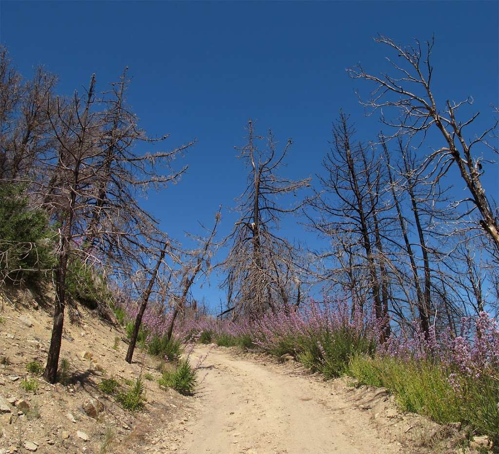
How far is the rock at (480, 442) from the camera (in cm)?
369.1
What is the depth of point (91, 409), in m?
4.84
